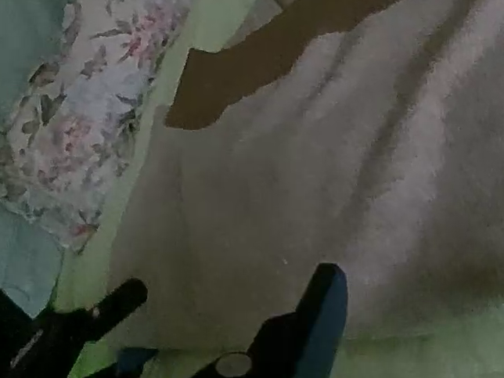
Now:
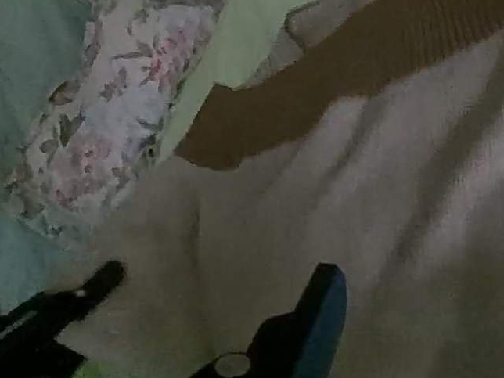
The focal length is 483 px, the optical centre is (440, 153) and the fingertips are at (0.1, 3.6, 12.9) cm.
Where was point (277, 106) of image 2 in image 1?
[257, 56]
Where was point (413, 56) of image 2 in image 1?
out of view
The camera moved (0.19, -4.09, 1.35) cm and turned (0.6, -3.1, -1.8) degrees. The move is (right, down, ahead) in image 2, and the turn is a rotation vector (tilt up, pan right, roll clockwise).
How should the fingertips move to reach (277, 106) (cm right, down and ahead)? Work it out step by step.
Same point in image 1: (257, 56)
Lens distortion: too large to triangulate
Depth by eye ~ 31.7 cm
Right of the camera ~ -11.1 cm
Down from the camera ~ -3.2 cm
From the fingertips = (right, down, depth) - fingertips = (-11.1, -3.2, 31.7) - (0.1, 3.6, 12.9) = (-11.2, -6.8, 18.8) cm
Would the fingertips close on that exact spot? no
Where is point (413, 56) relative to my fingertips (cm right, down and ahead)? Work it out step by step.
Same point in image 1: out of view, so can't triangulate
Depth by eye ~ 26.3 cm
Right of the camera = (x - centre x) * depth / focal length = (413 - 440) * 26.3 / 483 = -1.5 cm
Down from the camera = (y - centre y) * depth / focal length = (56 - 153) * 26.3 / 483 = -5.3 cm
From the fingertips = (right, down, depth) - fingertips = (-1.5, -5.3, 26.3) - (0.1, 3.6, 12.9) = (-1.6, -8.9, 13.4) cm
Would the fingertips close on that exact spot? no
